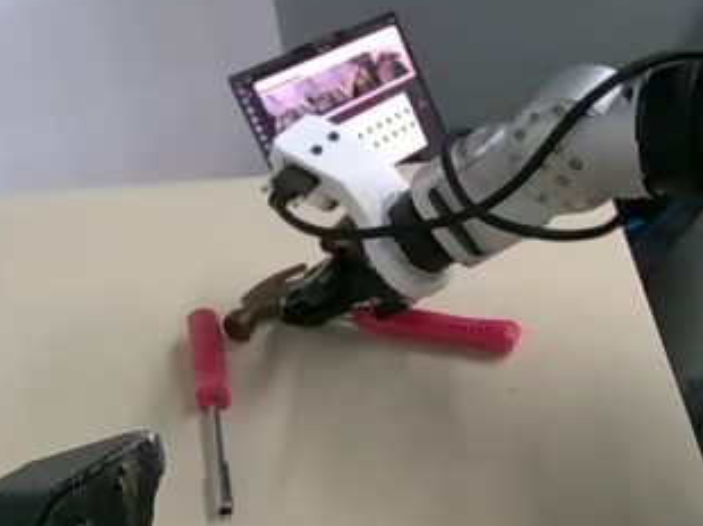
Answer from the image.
The 3D distance between the spot at pixel (404,268) and the lit screen located at (334,80) comes to 645 mm.
Of the lit screen located at (334,80) and the spot at pixel (416,189), the one farther from the camera is the lit screen located at (334,80).
The camera sees the spot at pixel (454,468) at a depth of 414 mm.
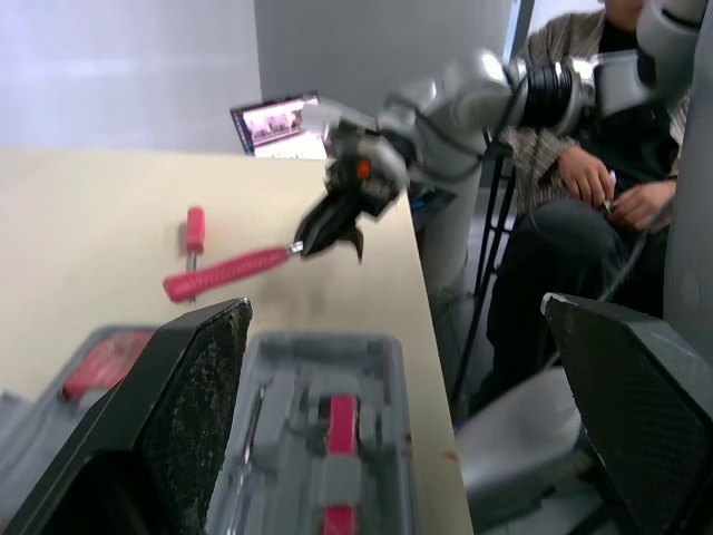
The 3D distance between the seated person located at (579,177) and the spot at pixel (555,130) comes to 586 mm.
Of the spot at pixel (400,349) and the seated person located at (579,177), the one farther from the camera is the seated person located at (579,177).
The camera sees the spot at pixel (555,130) at a depth of 391 mm.
